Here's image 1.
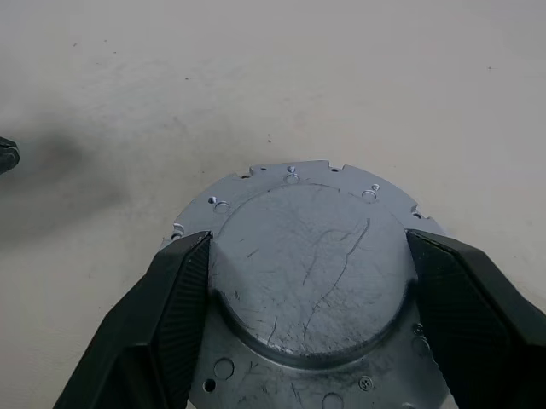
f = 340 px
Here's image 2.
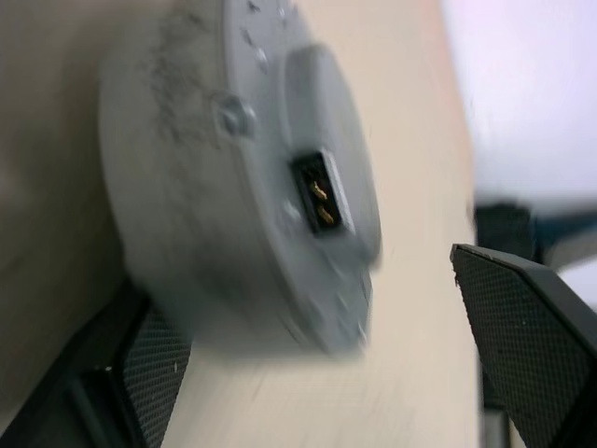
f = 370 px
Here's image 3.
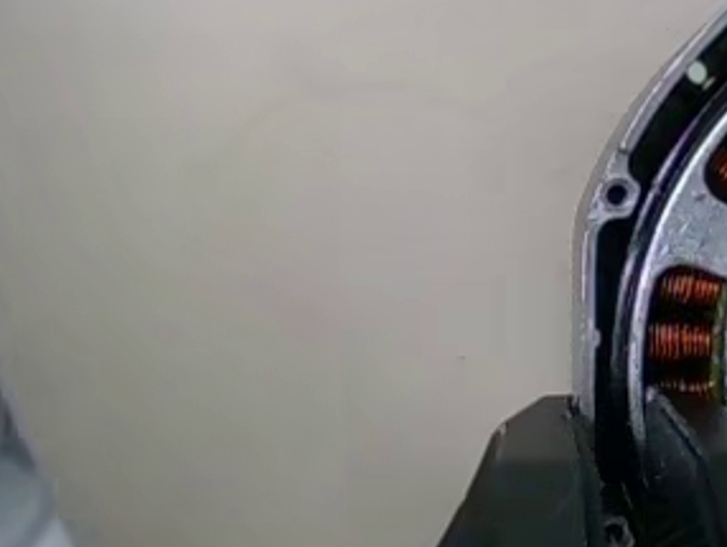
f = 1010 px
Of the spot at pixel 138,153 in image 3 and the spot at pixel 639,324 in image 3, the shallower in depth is the spot at pixel 639,324 in image 3.
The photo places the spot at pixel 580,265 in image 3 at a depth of 9.5 cm.
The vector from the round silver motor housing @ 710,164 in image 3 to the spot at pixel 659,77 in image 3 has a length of 1.0 cm.
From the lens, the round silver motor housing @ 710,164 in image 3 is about 9.2 cm away.
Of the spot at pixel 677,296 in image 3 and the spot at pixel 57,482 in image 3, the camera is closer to the spot at pixel 677,296 in image 3.
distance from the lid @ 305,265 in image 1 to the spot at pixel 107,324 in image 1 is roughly 5.0 cm
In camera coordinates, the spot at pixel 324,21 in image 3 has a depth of 14.5 cm.
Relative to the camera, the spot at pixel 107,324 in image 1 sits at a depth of 6.0 cm.
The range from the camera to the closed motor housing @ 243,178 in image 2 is 5.8 cm.
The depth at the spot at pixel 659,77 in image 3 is 9.3 cm.
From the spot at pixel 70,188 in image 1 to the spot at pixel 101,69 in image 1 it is 10.7 cm.
